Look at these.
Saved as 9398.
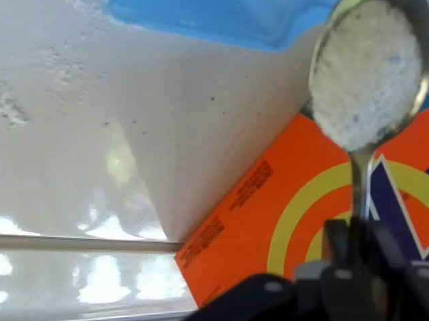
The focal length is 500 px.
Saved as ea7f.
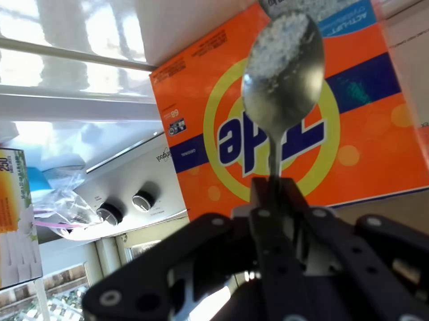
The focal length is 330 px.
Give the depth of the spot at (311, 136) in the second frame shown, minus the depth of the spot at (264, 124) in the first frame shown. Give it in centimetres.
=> -4.5 cm
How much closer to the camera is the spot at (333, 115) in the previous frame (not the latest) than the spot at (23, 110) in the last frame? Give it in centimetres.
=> 22.7 cm
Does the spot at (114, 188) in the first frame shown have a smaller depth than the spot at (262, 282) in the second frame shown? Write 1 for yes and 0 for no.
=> 0
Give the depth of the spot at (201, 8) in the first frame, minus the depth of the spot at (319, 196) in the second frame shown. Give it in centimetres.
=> -6.9 cm
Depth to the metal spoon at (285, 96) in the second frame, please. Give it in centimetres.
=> 14.5 cm
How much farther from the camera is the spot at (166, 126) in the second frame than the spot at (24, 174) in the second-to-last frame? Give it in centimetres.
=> 9.7 cm
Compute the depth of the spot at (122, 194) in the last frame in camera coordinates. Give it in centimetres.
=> 79.1 cm
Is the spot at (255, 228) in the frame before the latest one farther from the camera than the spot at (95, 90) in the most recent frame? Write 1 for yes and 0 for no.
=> 0
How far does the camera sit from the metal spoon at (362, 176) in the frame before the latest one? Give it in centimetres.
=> 15.5 cm
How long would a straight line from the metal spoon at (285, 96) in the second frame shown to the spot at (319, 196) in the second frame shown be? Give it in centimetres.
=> 13.8 cm
